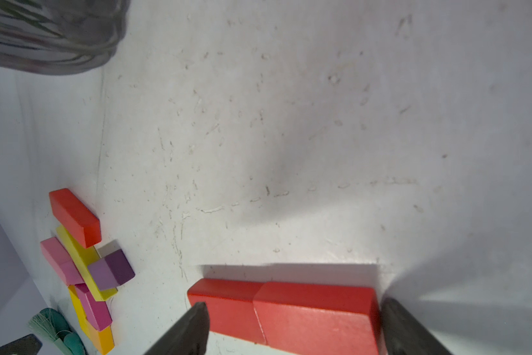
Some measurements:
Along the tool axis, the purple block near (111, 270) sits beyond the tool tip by 85 millimeters.
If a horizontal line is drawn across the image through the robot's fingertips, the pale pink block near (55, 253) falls above it.
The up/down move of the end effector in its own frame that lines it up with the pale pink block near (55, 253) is 118 millimeters down.
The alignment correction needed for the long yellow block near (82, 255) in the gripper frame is 231 millimeters to the left and 78 millimeters down.
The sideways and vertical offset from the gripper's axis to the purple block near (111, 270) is 171 millimeters to the left and 65 millimeters down.
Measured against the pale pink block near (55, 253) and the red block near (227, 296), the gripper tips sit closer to the red block.
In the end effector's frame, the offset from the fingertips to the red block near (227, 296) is 40 millimeters to the left, 22 millimeters down and 26 millimeters forward.
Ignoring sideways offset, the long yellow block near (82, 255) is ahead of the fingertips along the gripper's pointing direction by 117 millimeters.
